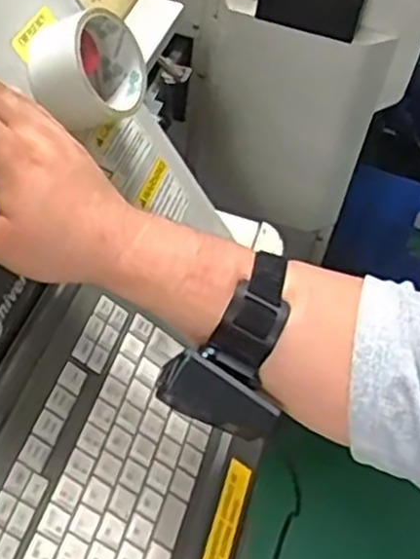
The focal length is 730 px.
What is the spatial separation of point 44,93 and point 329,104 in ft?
1.842

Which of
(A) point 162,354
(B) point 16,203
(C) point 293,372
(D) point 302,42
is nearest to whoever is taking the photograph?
(B) point 16,203

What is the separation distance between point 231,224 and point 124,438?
0.321m

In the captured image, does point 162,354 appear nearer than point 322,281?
No

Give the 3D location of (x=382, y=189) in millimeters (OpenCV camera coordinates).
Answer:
(409, -215, 1732)

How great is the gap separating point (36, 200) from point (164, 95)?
1.907ft

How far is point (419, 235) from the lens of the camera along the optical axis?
185.9 centimetres

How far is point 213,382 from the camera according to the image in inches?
17.44

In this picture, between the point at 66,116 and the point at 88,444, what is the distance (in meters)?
0.243

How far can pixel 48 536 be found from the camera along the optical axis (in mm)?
480

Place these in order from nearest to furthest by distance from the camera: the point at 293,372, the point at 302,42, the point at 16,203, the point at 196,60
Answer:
the point at 16,203
the point at 293,372
the point at 302,42
the point at 196,60

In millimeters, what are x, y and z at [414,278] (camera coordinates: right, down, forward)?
(548, -9, 2001)

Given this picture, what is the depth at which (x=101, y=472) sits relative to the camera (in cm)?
51.6

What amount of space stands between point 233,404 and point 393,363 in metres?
0.096

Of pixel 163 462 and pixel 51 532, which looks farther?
pixel 163 462

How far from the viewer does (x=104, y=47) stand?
59.0 centimetres

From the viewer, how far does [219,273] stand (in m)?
0.442

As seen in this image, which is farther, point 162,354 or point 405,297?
point 162,354

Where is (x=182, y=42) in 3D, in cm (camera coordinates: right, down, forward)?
(-3.9, -34.0, 101.4)

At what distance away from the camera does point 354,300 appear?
18.00 inches

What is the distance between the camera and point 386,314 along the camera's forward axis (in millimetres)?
452

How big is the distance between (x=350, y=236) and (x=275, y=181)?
2.457 feet

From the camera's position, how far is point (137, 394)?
0.554 m
